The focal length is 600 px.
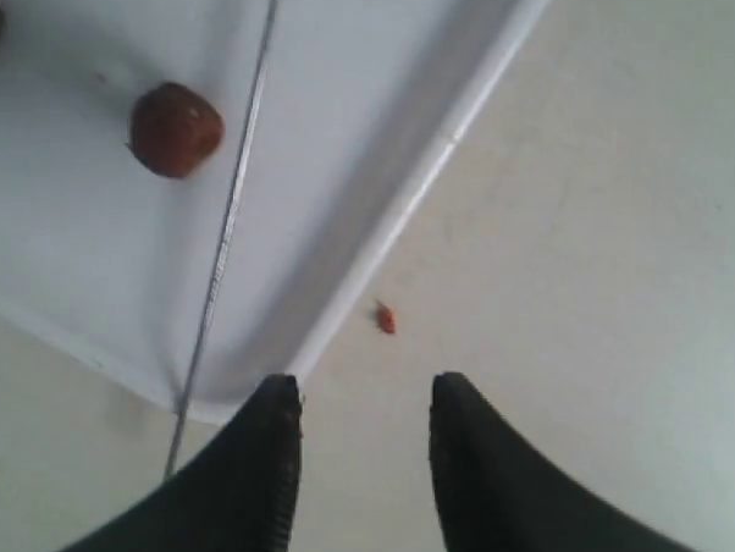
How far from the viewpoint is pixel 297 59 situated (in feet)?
0.538

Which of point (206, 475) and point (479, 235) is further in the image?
point (479, 235)

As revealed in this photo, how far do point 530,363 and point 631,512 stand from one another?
0.067 m

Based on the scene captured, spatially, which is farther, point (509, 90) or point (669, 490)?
point (669, 490)

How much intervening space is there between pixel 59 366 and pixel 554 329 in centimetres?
15.9

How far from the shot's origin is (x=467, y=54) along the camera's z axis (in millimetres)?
160

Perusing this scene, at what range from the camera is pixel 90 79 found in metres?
0.166

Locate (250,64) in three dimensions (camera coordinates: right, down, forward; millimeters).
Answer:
(-32, -59, 164)

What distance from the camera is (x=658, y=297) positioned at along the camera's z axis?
0.614 ft

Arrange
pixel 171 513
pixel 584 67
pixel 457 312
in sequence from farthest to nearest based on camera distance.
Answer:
pixel 457 312 → pixel 584 67 → pixel 171 513

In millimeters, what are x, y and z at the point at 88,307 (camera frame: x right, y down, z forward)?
(-87, 10, 188)

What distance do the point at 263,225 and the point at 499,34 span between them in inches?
3.34

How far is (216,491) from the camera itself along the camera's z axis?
0.254ft

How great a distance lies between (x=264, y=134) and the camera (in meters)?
0.171

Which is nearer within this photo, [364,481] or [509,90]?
[509,90]

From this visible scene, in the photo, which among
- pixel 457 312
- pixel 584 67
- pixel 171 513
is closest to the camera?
pixel 171 513

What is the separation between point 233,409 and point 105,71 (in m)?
0.106

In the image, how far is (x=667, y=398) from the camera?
7.79 inches

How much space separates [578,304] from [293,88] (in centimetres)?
10.8

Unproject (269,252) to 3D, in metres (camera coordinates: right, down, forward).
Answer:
(-0.030, -0.007, 0.183)

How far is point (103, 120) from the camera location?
0.170 m

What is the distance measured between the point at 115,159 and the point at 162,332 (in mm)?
55

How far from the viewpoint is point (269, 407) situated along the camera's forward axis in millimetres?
101
